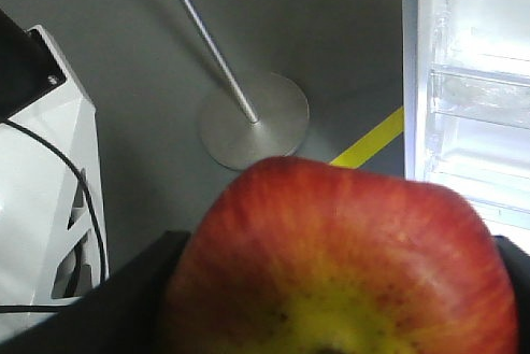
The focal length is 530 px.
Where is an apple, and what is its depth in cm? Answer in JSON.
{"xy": [340, 297], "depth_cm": 8.7}
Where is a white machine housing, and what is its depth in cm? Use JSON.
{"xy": [44, 189], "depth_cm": 56.9}
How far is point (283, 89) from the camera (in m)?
1.34
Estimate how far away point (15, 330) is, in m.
0.46
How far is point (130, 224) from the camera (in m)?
1.23
